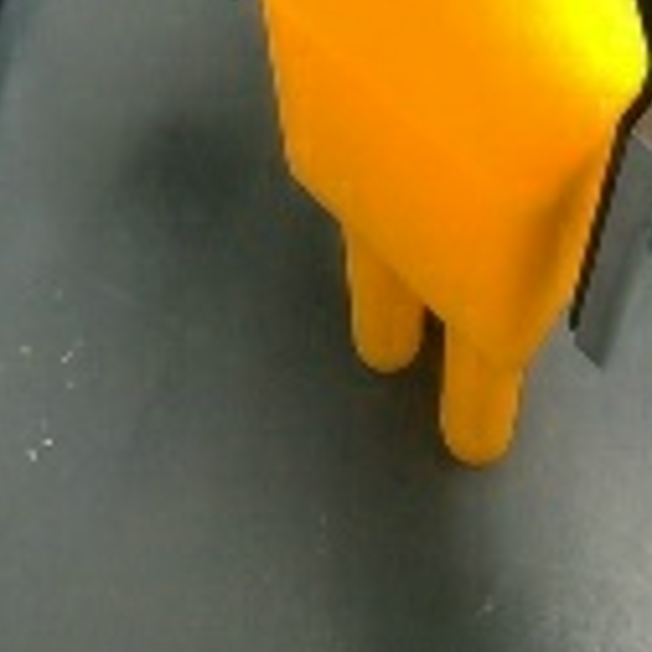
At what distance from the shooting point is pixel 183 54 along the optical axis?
0.904 feet

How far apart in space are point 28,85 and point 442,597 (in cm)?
18.7

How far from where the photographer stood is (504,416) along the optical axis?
0.628 feet

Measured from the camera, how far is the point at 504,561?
20.0 cm

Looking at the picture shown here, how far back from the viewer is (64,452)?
223mm

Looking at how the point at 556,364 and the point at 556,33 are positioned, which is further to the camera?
the point at 556,364

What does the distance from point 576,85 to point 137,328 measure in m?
0.149

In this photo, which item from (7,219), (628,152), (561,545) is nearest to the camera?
(628,152)

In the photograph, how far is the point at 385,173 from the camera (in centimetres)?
14.1

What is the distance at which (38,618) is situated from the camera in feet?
0.679

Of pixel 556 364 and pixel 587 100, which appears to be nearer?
pixel 587 100

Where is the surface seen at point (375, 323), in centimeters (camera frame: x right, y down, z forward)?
(1.3, -0.1, 20.4)

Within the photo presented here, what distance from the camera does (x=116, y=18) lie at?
285mm

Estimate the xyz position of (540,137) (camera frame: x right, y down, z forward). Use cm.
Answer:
(3.3, -2.2, 12.1)

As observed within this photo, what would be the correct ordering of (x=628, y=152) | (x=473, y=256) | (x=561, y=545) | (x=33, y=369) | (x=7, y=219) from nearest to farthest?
1. (x=628, y=152)
2. (x=473, y=256)
3. (x=561, y=545)
4. (x=33, y=369)
5. (x=7, y=219)

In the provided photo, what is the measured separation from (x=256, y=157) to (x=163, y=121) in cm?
3.4

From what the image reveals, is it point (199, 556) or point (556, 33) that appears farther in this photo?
point (199, 556)

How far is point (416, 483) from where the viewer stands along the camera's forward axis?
210 mm

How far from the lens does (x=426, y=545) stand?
0.204 m

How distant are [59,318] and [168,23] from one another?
91mm

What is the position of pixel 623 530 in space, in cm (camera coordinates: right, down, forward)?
(7.5, 3.8, 20.0)

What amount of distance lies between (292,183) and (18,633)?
4.70 inches

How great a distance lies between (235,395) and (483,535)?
72 millimetres
